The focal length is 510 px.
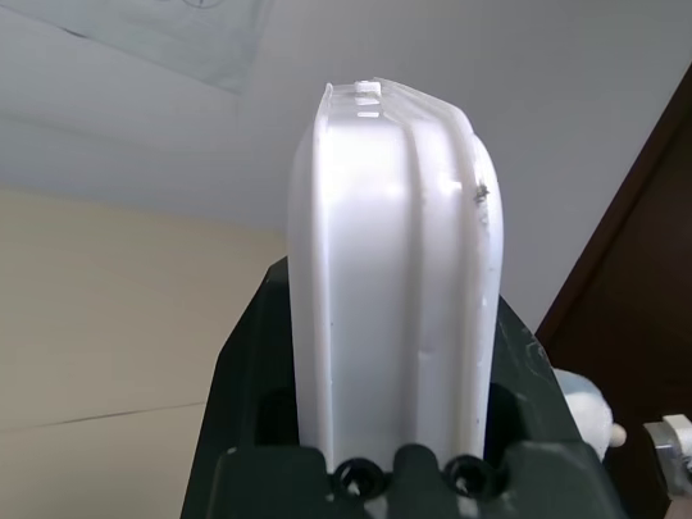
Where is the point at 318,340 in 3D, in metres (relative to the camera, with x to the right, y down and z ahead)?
(-0.004, 0.011, 0.072)

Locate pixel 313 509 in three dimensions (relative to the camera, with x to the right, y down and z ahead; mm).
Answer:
(-4, 30, 61)

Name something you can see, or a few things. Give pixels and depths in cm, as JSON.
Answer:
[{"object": "white pencil case", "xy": [392, 230], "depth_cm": 7.1}]

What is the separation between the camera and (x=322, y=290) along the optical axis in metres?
0.071

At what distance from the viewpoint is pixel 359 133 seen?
0.076 m

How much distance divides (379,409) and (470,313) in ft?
0.064

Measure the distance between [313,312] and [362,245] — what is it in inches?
0.46

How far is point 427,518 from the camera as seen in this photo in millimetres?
60

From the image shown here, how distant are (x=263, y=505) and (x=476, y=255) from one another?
4.2cm

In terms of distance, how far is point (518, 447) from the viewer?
6.9 cm

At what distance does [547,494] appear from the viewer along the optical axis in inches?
2.50

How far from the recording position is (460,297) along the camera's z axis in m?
0.072

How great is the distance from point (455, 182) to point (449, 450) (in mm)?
40

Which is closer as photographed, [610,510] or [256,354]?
[610,510]

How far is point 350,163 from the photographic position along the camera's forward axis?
7.3 centimetres

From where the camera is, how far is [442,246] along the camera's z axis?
71 millimetres
